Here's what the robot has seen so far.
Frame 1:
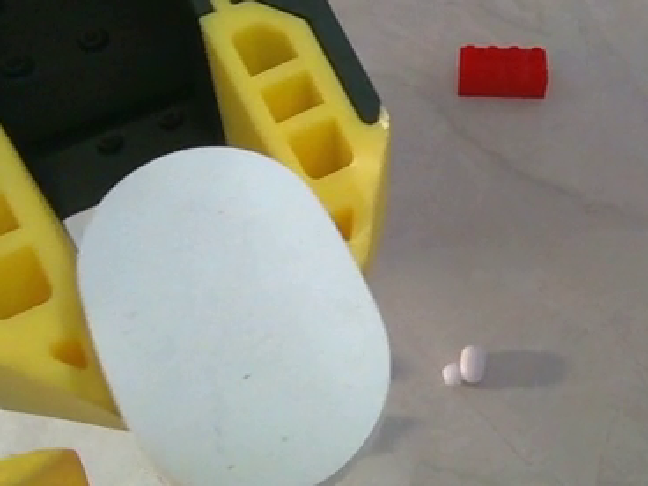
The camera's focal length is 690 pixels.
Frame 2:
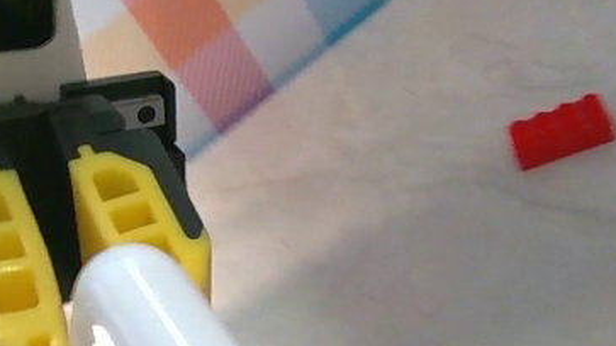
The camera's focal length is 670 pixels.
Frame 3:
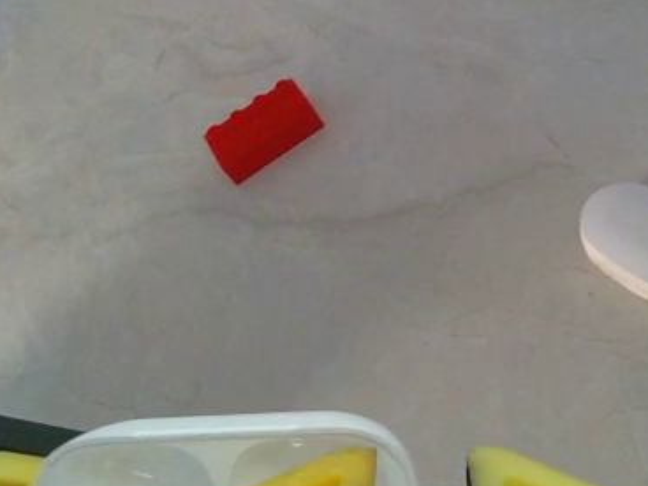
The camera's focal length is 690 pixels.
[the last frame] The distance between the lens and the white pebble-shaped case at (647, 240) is 29.7 cm.
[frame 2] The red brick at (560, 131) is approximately 3.4 cm in width.
